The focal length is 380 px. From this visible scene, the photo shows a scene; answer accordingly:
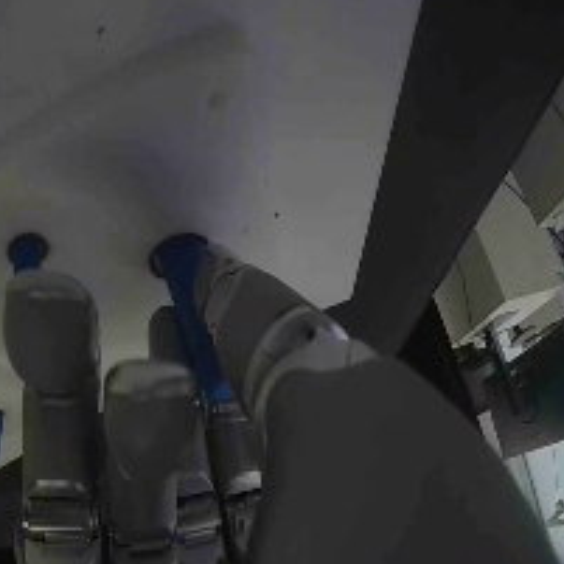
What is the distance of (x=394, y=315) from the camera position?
31.5 cm

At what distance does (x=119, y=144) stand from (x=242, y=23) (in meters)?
0.038

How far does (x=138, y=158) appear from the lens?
0.333ft

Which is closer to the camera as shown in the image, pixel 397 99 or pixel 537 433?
pixel 397 99

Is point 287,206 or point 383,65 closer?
point 383,65

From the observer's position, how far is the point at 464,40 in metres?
0.115

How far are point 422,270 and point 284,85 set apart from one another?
18.6 centimetres

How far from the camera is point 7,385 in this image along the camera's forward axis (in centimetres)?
14.8

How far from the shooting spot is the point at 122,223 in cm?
11.5

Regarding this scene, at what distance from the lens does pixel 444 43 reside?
11.4 cm

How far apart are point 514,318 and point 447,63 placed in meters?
1.851

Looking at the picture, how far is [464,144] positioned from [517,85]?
3.2 cm

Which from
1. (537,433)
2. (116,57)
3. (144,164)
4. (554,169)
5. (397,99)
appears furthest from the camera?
(537,433)

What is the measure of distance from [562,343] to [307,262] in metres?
1.520

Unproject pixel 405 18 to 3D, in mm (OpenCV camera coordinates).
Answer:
(34, -64, 103)

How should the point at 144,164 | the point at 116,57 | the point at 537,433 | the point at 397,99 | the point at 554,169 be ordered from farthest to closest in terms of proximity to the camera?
the point at 537,433, the point at 554,169, the point at 397,99, the point at 144,164, the point at 116,57

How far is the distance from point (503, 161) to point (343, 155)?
0.328 ft

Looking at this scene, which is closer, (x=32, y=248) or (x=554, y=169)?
(x=32, y=248)

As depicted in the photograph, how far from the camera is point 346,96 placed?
0.119 m

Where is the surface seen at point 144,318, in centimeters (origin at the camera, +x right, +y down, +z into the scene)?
(-6.0, 1.0, 16.1)

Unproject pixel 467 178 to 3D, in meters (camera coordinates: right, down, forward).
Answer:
(0.093, -0.048, 0.184)

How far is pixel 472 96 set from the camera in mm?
137

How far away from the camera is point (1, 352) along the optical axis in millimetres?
131
